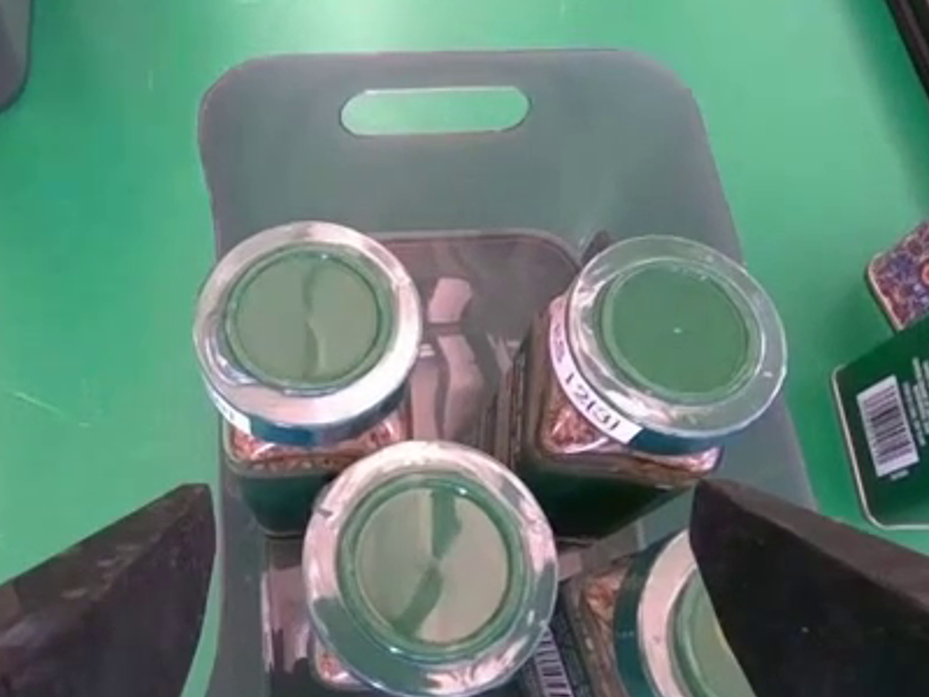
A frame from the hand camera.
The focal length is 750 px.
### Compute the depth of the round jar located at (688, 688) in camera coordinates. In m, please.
Approximately 0.125 m

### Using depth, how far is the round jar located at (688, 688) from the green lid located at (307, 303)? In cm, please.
Approximately 9.7 cm

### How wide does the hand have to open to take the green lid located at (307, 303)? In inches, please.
Approximately 1.2 in

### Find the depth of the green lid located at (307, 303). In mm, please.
Approximately 148 mm

